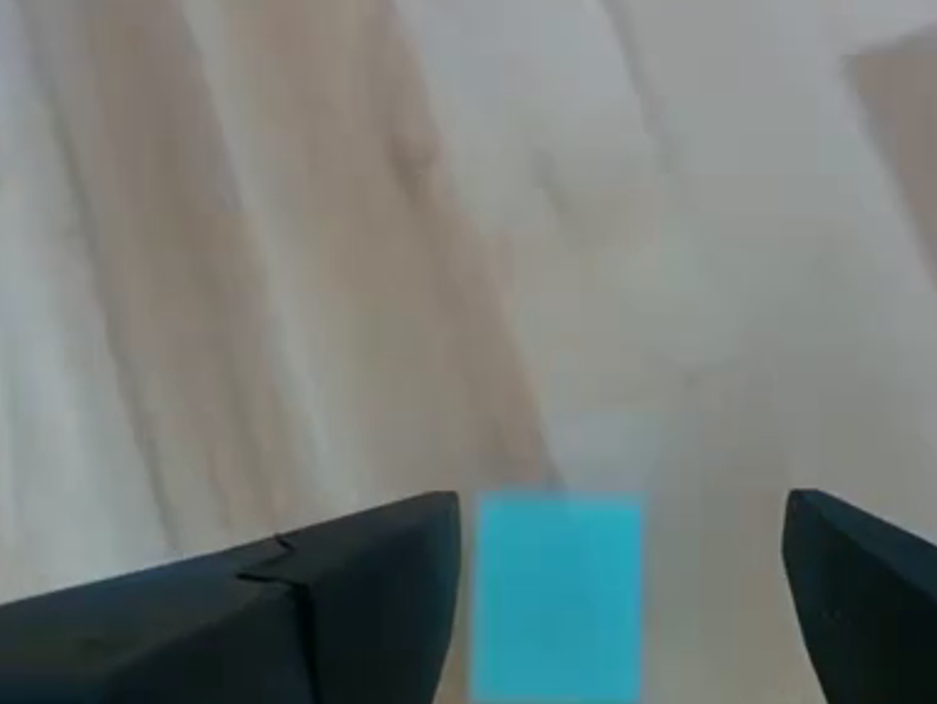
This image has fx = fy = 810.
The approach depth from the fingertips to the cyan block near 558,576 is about 0.028 metres.
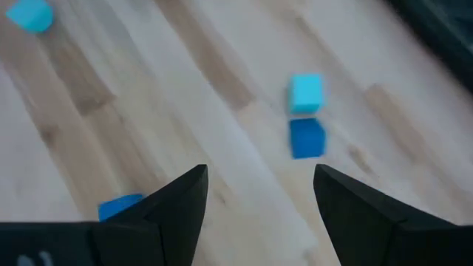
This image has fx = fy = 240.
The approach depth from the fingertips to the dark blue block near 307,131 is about 0.134 metres.
